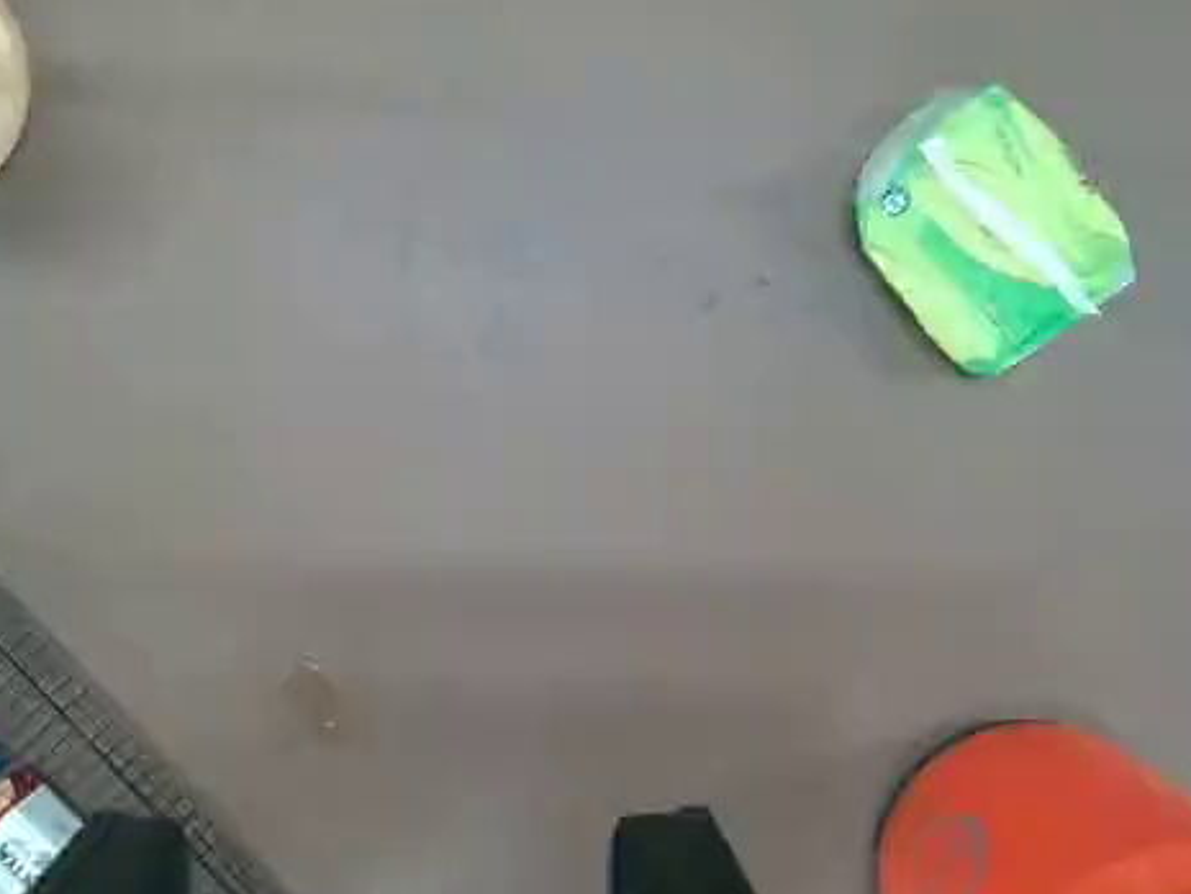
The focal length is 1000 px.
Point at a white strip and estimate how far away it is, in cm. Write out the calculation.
Location: (989, 211)
Edges: (922, 143), (1094, 311)
Size in pixels = √((1094 − 922)² + (311 − 143)²) = 240 px
Real size ≈ 12.8 cm
Depth = focal length × real size / size in pixels = 1000 × 12.8 / 240 = 53.3 cm
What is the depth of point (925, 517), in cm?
60.3
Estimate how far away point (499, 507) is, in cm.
61.3
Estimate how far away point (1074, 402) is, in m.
0.59
